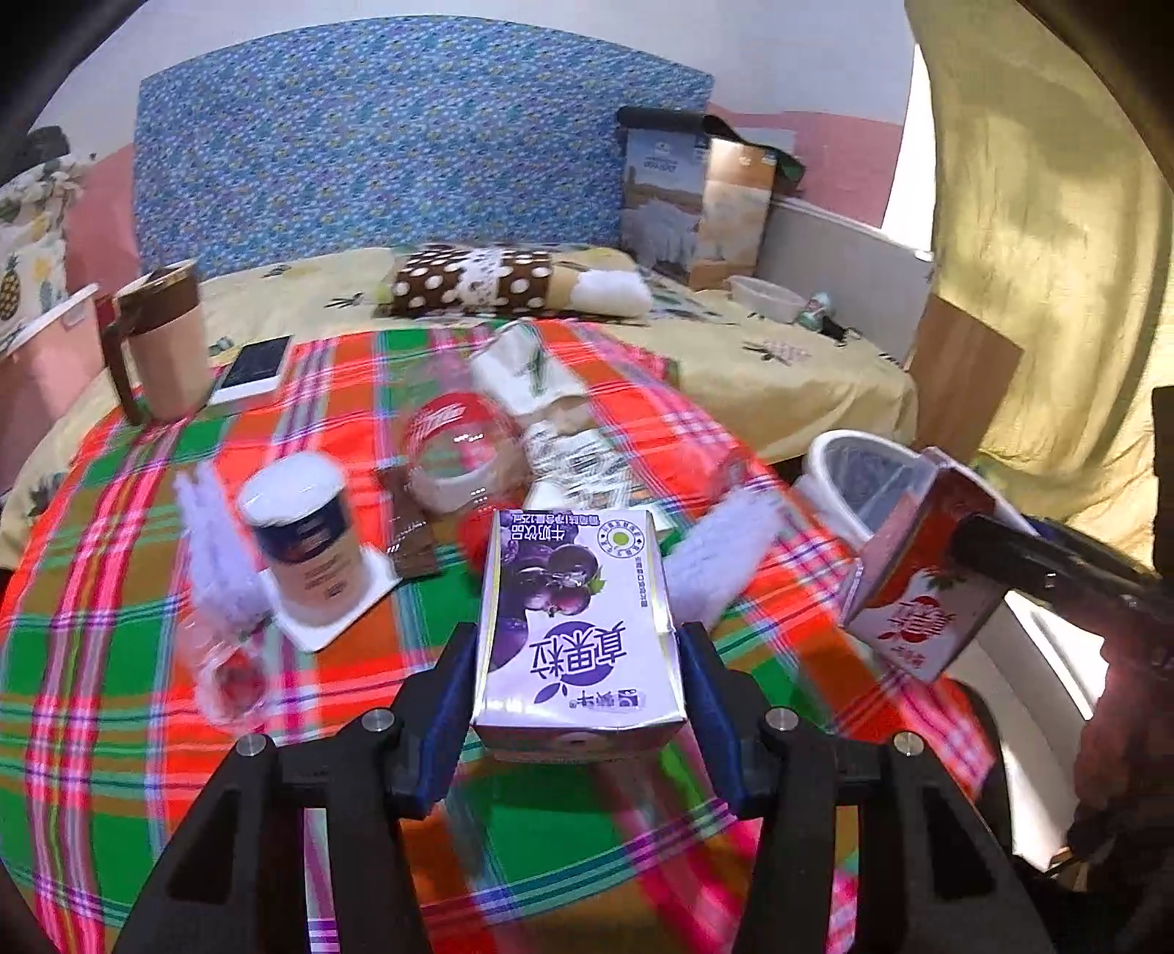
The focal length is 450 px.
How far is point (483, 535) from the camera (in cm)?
19.1
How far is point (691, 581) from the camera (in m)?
0.193
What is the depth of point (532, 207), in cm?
120.7
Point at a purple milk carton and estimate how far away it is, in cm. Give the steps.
Location: (577, 650)
Edge pixels: (479, 636), (674, 635)
Span in the image = √((674 - 479)² + (636 - 635)²) = 195 px
Actual span ≈ 5.0 cm
Depth = focal length × actual span / span in the image = 450 × 5.0 / 195 = 11.5 cm
